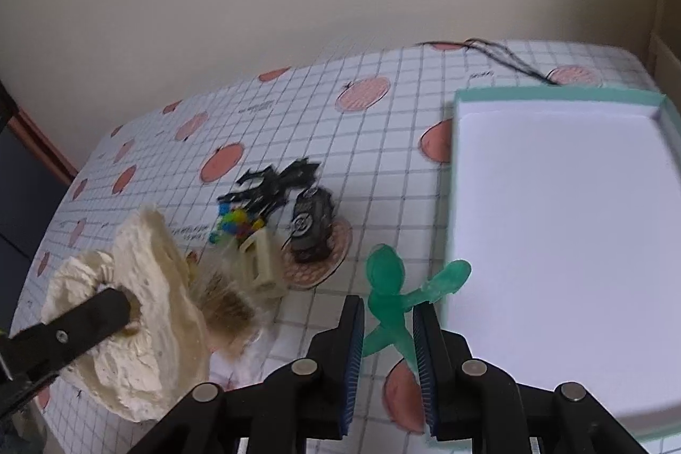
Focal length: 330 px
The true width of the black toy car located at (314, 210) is 32 mm.
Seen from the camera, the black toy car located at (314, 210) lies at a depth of 256 mm.
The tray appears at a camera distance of 213 mm.
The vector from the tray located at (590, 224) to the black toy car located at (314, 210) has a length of 215 mm.
